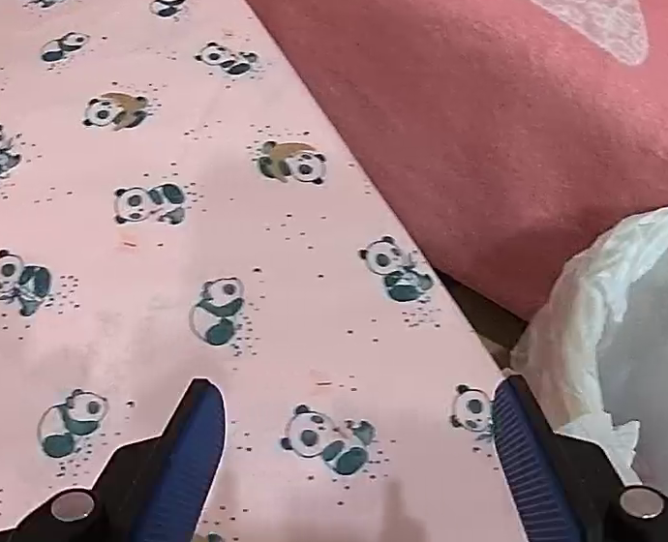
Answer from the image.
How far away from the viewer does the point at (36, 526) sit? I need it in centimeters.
Roughly 7.3 cm from the viewpoint.

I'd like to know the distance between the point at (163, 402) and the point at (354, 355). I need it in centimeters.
Best guess: 8.2 cm.

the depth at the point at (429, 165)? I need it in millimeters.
It's about 435 mm away.

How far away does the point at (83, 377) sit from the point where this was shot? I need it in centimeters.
22.4 cm.

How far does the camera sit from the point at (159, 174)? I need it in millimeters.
I'd estimate 280 mm.

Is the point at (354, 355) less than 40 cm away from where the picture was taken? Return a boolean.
True

